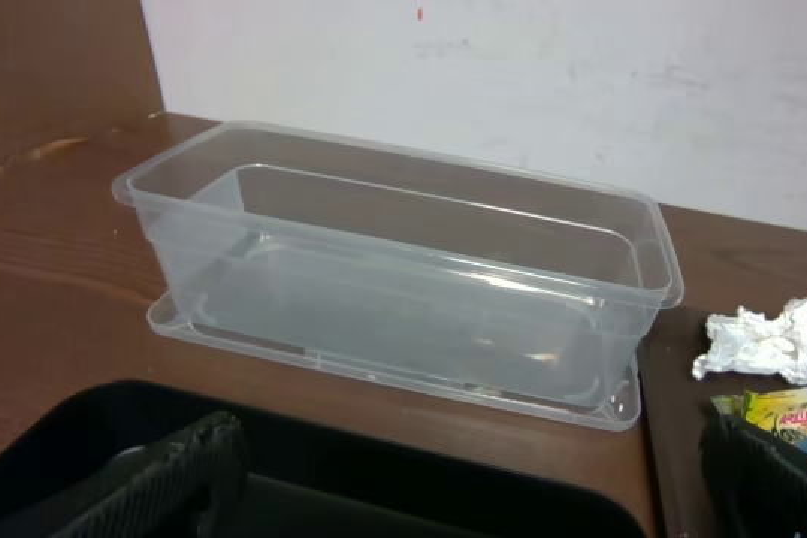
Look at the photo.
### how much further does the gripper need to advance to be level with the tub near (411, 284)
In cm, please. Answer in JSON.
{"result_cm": 16}

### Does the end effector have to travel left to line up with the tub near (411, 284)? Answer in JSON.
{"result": true}

